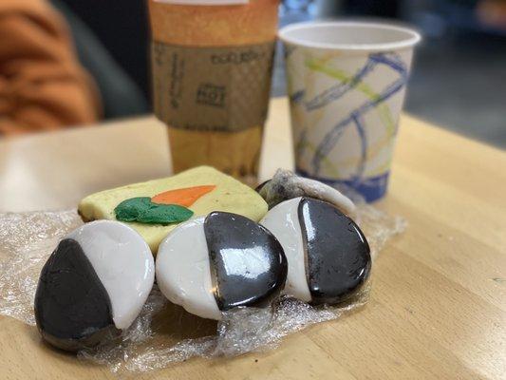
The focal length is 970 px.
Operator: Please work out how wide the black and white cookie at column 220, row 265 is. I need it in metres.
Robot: 0.062 metres.
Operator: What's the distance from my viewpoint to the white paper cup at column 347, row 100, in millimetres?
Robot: 581 millimetres.
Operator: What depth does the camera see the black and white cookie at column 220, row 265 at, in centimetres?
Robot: 46.3 centimetres.
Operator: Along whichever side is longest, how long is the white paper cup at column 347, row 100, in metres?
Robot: 0.099 metres.
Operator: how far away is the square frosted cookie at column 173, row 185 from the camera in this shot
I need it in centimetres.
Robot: 54.6 centimetres.
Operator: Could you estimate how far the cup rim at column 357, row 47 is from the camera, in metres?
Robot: 0.566 metres.
